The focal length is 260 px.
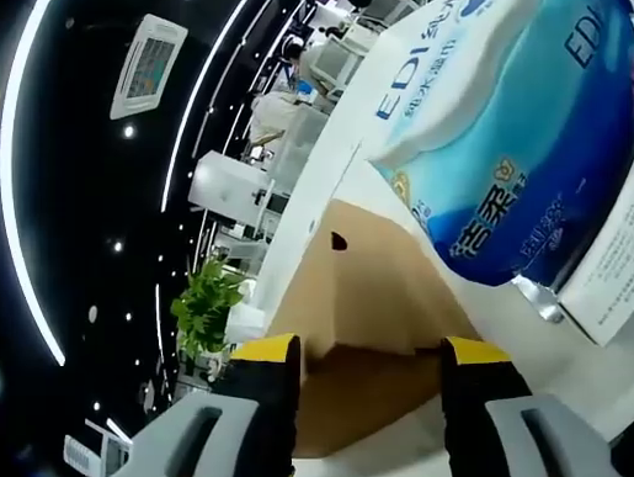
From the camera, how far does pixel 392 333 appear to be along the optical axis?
0.354ft

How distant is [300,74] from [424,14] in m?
2.043

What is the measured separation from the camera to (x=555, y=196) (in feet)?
0.172

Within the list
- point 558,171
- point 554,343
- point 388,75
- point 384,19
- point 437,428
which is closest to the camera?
point 558,171

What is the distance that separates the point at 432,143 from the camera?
0.214ft

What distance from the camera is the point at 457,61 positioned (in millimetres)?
54

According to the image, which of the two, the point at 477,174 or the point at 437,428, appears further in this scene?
the point at 437,428

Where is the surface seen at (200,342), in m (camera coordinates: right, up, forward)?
(-0.408, -0.349, 0.770)

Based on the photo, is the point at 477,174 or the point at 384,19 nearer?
the point at 477,174

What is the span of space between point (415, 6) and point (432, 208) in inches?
112.45

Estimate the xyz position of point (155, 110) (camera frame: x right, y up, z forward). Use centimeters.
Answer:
(-228.0, 164.2, 270.7)

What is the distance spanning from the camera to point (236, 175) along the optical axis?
5053 mm

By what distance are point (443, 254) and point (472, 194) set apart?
0.061ft

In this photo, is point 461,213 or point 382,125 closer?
point 461,213

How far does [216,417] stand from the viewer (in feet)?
0.191

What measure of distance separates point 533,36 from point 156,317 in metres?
6.293

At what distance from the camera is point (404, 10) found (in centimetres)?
169.7

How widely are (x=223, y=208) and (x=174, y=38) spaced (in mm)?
3868

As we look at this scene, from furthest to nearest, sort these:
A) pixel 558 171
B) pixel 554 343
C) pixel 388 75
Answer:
1. pixel 388 75
2. pixel 554 343
3. pixel 558 171

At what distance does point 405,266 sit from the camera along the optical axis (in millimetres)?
173

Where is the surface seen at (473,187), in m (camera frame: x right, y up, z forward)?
(0.039, 0.013, 0.056)

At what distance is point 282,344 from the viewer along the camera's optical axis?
0.104 m
